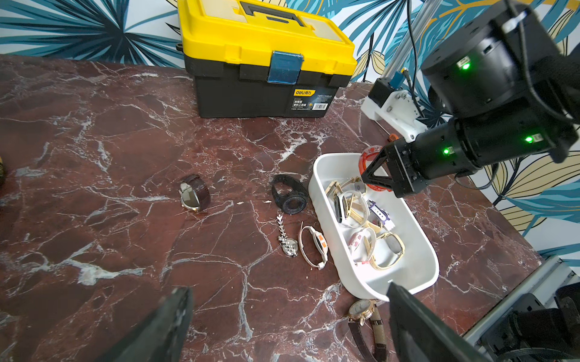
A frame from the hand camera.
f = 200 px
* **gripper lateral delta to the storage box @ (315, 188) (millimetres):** 47 to the right
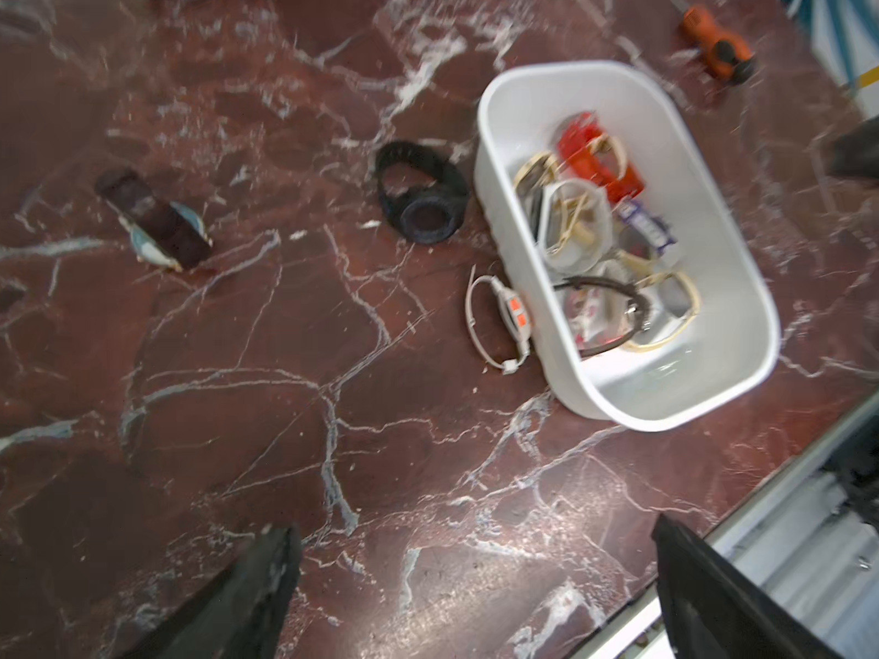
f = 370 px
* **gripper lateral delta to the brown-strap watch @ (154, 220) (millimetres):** 162 to the left
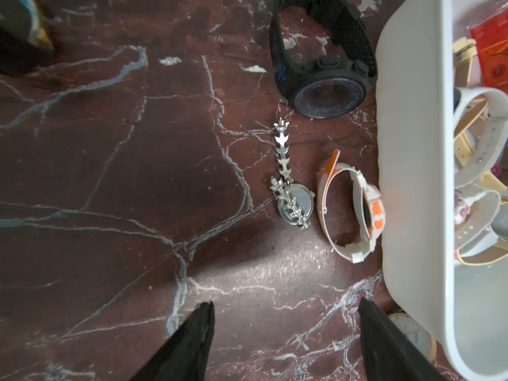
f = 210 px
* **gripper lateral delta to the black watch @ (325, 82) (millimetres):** 21 to the right
